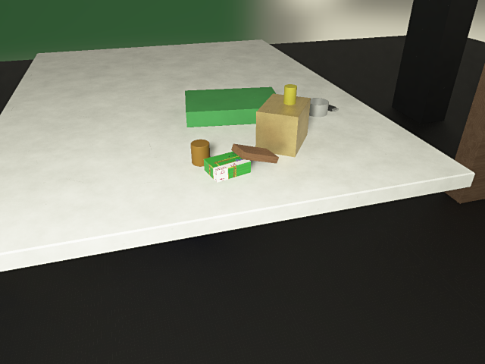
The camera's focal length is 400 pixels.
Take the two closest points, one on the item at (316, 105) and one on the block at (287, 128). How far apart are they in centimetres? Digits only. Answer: 10.0
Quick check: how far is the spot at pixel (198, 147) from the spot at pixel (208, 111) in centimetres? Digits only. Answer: 17.7
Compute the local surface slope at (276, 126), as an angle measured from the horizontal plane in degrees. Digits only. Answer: 90
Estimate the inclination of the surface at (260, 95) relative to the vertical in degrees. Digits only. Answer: 90
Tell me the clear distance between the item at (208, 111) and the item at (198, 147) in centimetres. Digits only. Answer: 14.2
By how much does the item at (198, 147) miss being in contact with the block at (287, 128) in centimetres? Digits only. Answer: 9.2
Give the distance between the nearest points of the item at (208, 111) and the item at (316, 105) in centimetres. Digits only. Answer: 6.2
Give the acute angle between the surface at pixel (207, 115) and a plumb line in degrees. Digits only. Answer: 1
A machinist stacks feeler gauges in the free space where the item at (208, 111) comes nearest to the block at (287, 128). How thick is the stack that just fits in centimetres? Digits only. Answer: 3.3
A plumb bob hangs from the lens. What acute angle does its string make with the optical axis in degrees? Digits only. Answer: 59
